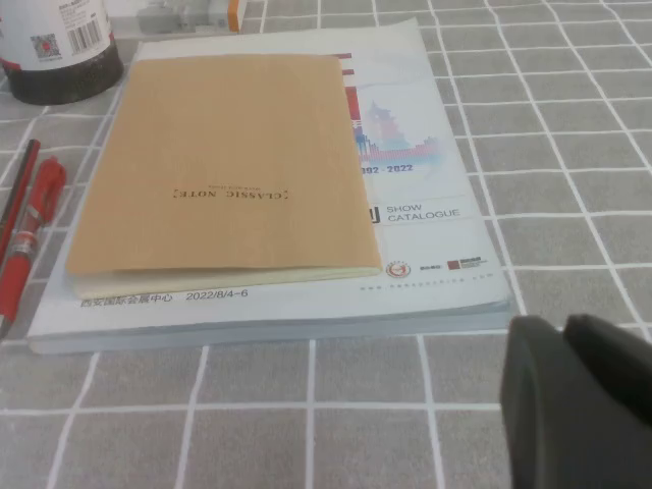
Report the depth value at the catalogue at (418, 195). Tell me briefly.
Close to 32.8 cm.
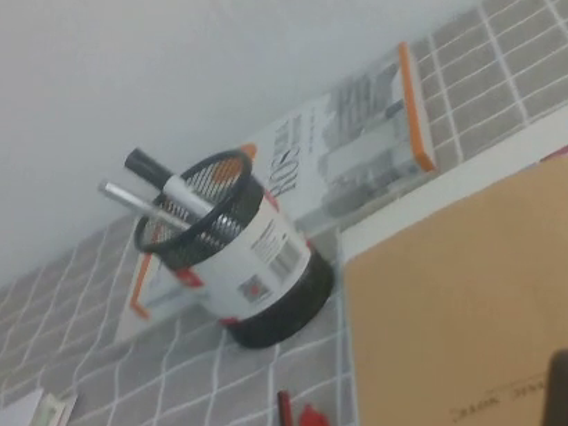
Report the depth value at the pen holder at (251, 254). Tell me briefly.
Close to 49.4 cm.
